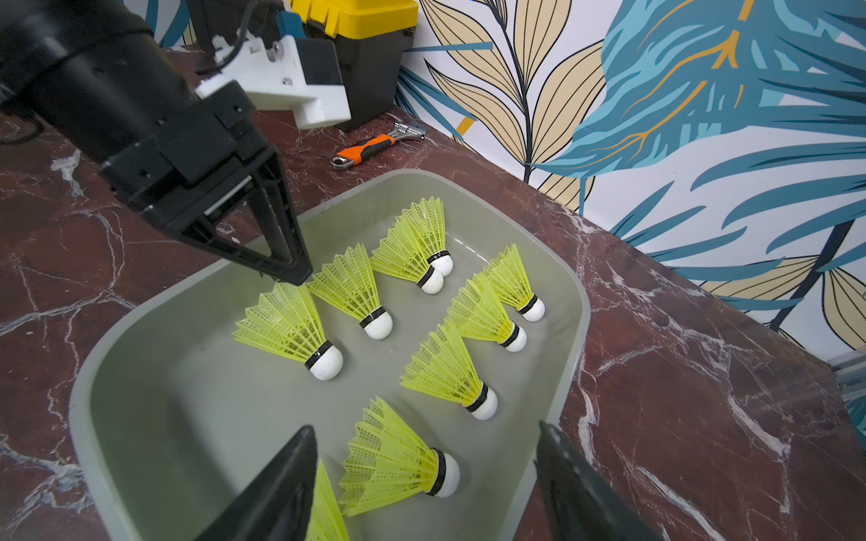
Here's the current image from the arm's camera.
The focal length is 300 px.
left or right to line up w/ the shuttlecock at column 395, row 468? left
left or right to line up w/ the orange-handled wrench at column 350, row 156? left
How much approach distance remains between the fingertips and the shuttlecock at column 395, row 468? Write numbers in words. six centimetres
Using the camera on the wrist, should the hand be nudged up or down to point right at the shuttlecock at column 395, row 468? down
i need the depth for the orange-handled wrench
Write numbers in words. forty-four centimetres
